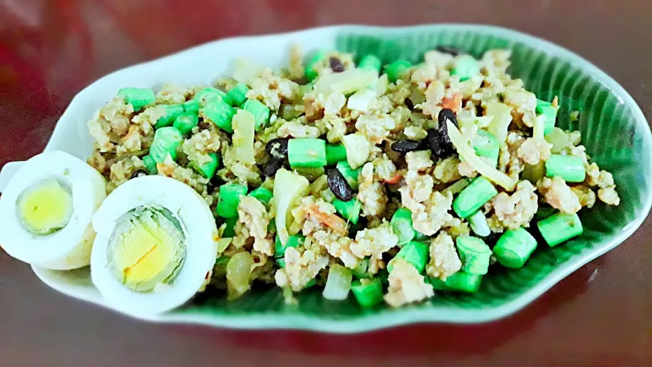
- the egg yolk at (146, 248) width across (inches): 1
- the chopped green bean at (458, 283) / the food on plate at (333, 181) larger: food on plate
